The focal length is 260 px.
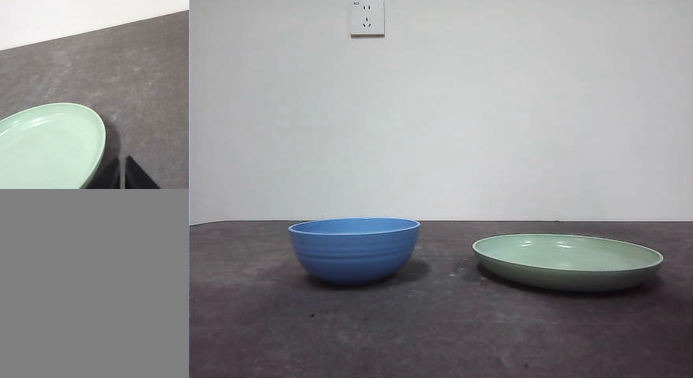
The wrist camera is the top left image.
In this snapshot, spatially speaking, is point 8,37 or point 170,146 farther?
point 8,37

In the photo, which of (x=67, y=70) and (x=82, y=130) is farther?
(x=67, y=70)

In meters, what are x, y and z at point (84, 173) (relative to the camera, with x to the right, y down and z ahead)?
(-0.011, 0.086, 0.279)

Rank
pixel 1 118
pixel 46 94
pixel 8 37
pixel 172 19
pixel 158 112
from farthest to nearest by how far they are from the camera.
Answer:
pixel 8 37, pixel 172 19, pixel 46 94, pixel 1 118, pixel 158 112

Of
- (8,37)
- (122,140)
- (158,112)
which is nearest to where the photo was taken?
(122,140)

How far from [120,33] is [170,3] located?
6.02 inches

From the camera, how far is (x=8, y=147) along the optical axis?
1.195ft

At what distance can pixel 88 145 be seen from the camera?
0.317 m

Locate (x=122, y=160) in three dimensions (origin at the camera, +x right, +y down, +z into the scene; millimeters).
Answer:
(30, 73, 283)

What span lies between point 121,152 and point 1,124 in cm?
18.7

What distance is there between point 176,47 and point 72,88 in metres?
0.213

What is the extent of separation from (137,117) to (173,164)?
97mm

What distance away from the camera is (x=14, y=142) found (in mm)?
372

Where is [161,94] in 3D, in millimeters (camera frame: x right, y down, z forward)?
(97, 1, 368)

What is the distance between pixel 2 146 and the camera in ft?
1.198

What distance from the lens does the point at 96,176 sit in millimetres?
273

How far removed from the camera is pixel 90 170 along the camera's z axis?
248 millimetres

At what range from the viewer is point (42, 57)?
0.652 metres

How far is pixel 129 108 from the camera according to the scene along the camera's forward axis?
1.189 ft

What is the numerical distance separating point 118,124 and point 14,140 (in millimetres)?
150

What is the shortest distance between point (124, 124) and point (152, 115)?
39 millimetres

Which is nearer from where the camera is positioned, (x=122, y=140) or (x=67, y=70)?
(x=122, y=140)

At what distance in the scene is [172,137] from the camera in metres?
0.287
